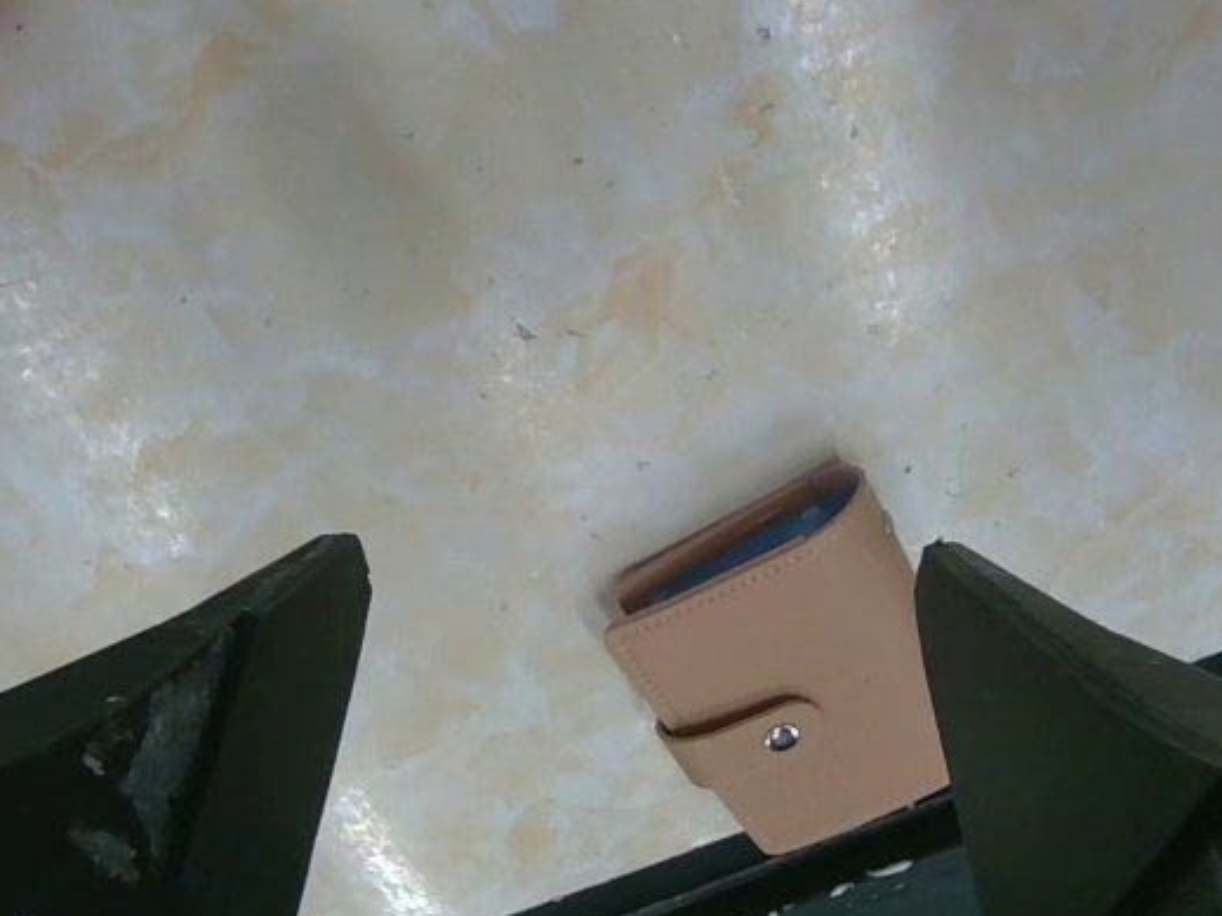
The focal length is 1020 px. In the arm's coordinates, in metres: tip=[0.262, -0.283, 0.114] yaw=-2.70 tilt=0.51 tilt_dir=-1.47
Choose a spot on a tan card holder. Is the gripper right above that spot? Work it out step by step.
Tan card holder: at (773, 655)
Where the gripper would land: (555, 360)
Error right in the image ≈ 0.054 m
Error up in the image ≈ -0.078 m
Image right, in the arm's axes = (cos(yaw), sin(yaw)) = (cos(-2.70), sin(-2.70)) = (-0.904, -0.427)
Image up, in the arm's axes = (-sin(yaw), cos(yaw)) = (0.427, -0.904)
Move = error right * image right + error up * image up = 0.054 * (-0.904, -0.427) + (-0.078) * (0.427, -0.904) = (-0.082, 0.047) m
Target = tip + move = (0.262, -0.283) + (-0.082, 0.047) = (0.180, -0.236) m
Length of the move = sqrt((-0.082)^2 + 0.047^2) = 0.095 m
Lined up (within 0.02 m)? 0.095 >= 0.02, so no
